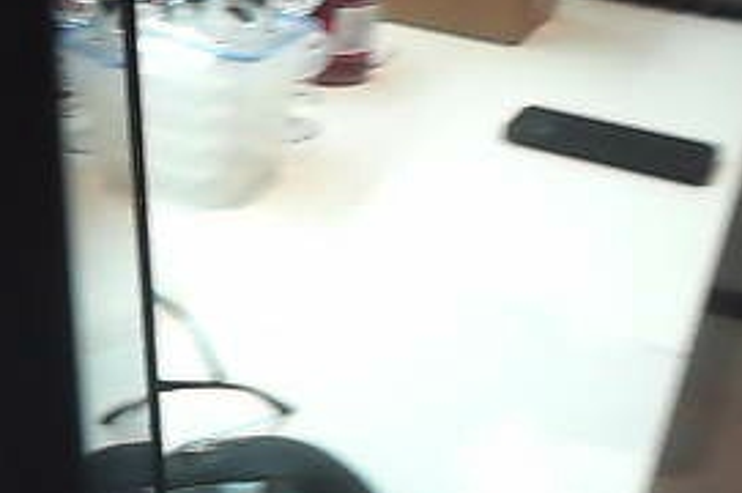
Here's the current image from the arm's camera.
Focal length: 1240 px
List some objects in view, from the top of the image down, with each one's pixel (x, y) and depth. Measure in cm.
white plastic container: [217, 105]; 82.8 cm
black smartphone: [595, 141]; 103.1 cm

